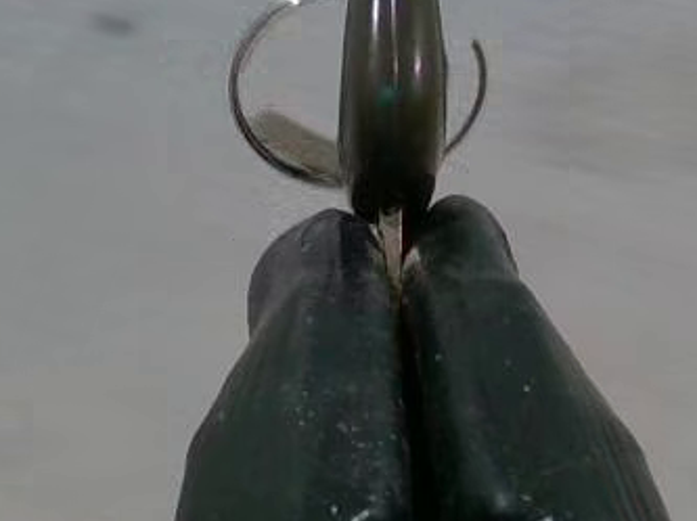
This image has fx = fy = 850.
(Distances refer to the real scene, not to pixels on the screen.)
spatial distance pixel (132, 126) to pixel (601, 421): 23.3cm
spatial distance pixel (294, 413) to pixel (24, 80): 24.8cm
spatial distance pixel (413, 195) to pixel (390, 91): 1.3cm
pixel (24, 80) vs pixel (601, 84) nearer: Pixel (601, 84)
